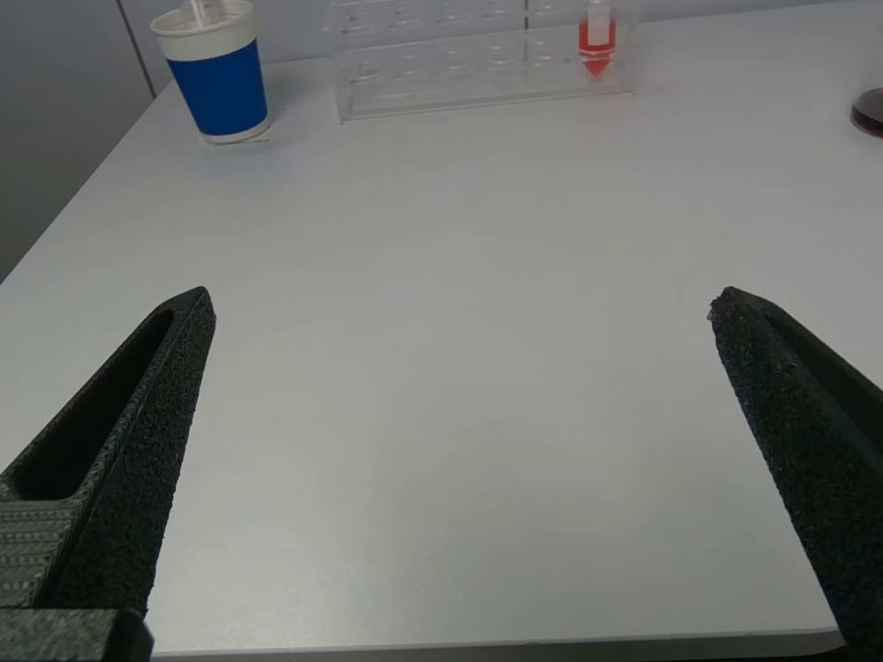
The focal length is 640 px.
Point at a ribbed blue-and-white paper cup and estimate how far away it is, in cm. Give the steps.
Position in the image: (210, 54)
Edge pixels: (204, 27), (228, 142)
Span in the image = sqrt((228 - 204)**2 + (142 - 27)**2) = 117 px
Real span ~ 9.0 cm
Distance from the camera = focal length * real span / span in the image = 640 * 9.0 / 117 = 49.2 cm
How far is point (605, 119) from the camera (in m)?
0.480
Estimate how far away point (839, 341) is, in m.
0.284
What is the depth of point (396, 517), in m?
0.241
